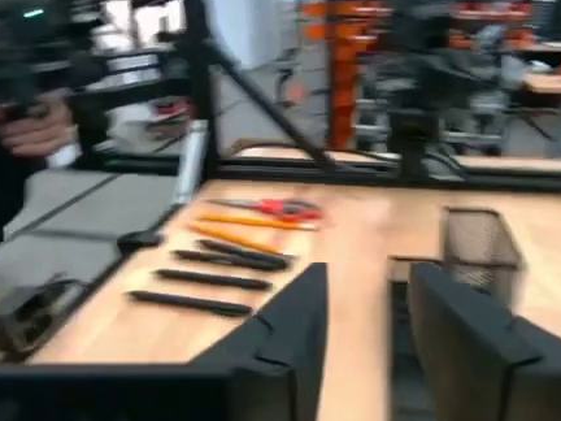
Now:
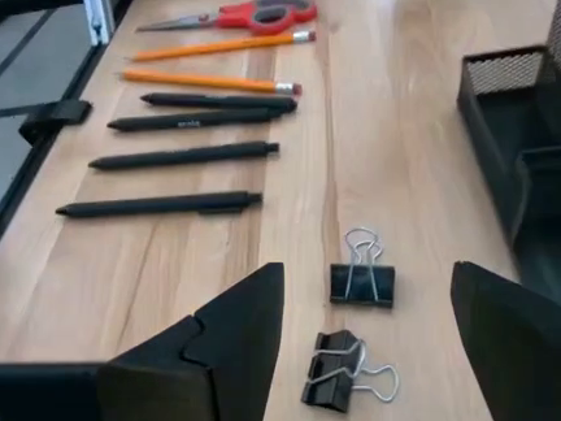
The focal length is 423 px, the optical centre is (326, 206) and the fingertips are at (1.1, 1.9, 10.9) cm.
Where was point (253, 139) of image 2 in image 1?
[257, 278]
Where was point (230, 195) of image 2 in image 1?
[237, 305]
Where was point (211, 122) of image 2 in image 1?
[235, 263]
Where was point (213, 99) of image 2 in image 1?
[239, 250]
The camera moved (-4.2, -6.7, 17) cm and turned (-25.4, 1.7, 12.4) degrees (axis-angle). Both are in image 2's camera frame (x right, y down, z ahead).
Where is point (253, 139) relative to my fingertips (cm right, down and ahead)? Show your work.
Match in image 1: (257, 278)
Lens distortion: small
Corrected for the turn = (257, 278) rotated by (25.4, -1.7, -12.4) degrees = (239, 103)
Disparity in y = 103 - 139 = -36 px
Pixels from centre = 103 - 206 = -103 px
Depth = (focal length × move down - pixels from centre × move ahead) / disparity = (423 × (-6.7) - (-103) × 17) / (-36) = (-2834.1 - (-1751)) / (-36) = -1083.1 / (-36) = 30.1 cm
Right of the camera = (x - centre x) × depth / focal length = (253 - 326) × 30.1 / 423 = -5.2 cm
Down from the camera = (y - centre y) × depth / focal length = (139 - 206) × 30.1 / 423 = -4.8 cm
Offset = (right, down, depth) - fingertips = (-5.2, -4.8, 30.1) - (1.1, 1.9, 10.9) = (-6.3, -6.7, 19.2) cm
Would the fingertips close on that exact spot? no
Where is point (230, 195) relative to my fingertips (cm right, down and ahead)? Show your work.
Match in image 1: (237, 305)
Lens distortion: small
Corrected for the turn = (237, 305) rotated by (25.4, -1.7, -12.4) degrees = (228, 134)
Disparity in y = 134 - 195 = -61 px
Pixels from centre = 134 - 206 = -72 px
Depth = (focal length × move down - pixels from centre × move ahead) / disparity = (423 × (-6.7) - (-72) × 17) / (-61) = (-2834.1 - (-1224)) / (-61) = -1610.1 / (-61) = 26.4 cm
Right of the camera = (x - centre x) × depth / focal length = (230 - 326) × 26.4 / 423 = -6.0 cm
Down from the camera = (y - centre y) × depth / focal length = (195 - 206) × 26.4 / 423 = -0.7 cm
Offset = (right, down, depth) - fingertips = (-6.0, -0.7, 26.4) - (1.1, 1.9, 10.9) = (-7.1, -2.6, 15.5) cm
Would the fingertips close on that exact spot? no
